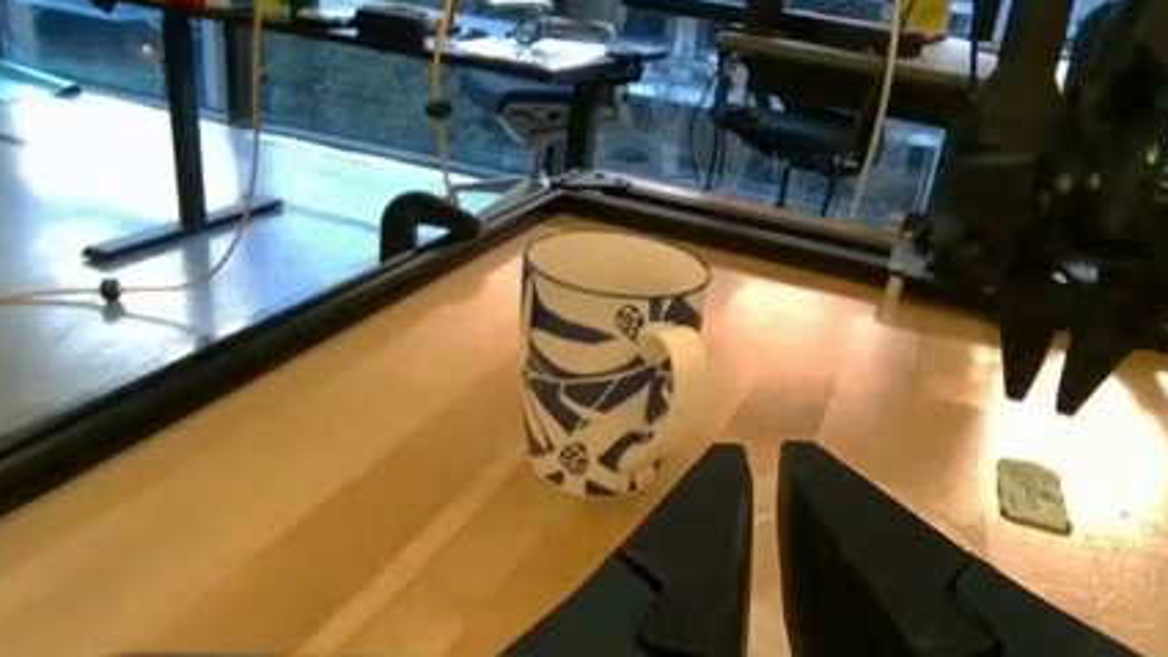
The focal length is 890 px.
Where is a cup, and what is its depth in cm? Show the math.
Location: (614, 287)
Endpoints: (616, 235), (616, 496)
Size in pixels = 496 - 235 = 261 px
Physical size ≈ 12.4 cm
Distance from the camera = focal length × physical size / size in pixels = 890 × 12.4 / 261 = 42.3 cm
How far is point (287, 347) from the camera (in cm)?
49.8
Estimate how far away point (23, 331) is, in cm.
198.5
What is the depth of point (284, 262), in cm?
247.9
